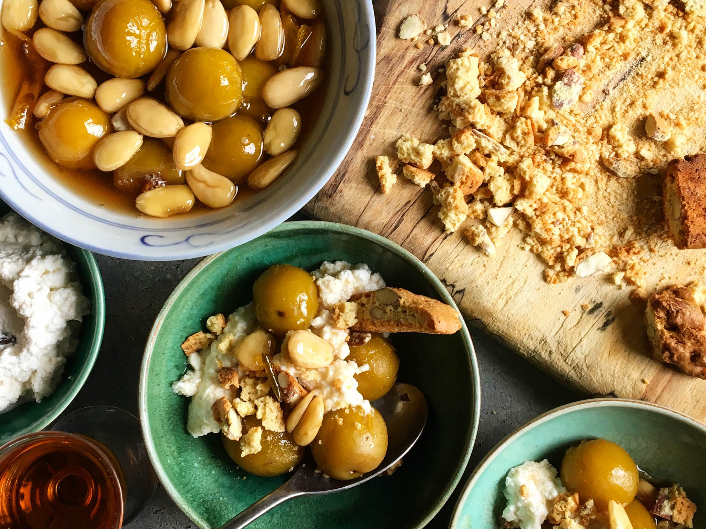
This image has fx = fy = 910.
<question>How wide should I open the fingers to get around the blanched almond near x=291, y=86, in meters? A rough figure will do.</question>
<answer>Edge to edge, the blanched almond near x=291, y=86 spans 0.01 m.</answer>
<question>How far does the almond biscotti slice near x=404, y=312 lie from the point of view of this shot, in meters? A rough figure will do.</question>
<answer>The camera is separated from the almond biscotti slice near x=404, y=312 by 0.34 m.</answer>
<question>Let's figure out how wide the biscotti crumb near x=452, y=207 is. In meters, please. A rough figure will do.</question>
<answer>Measured across, the biscotti crumb near x=452, y=207 comes to 0.01 m.</answer>
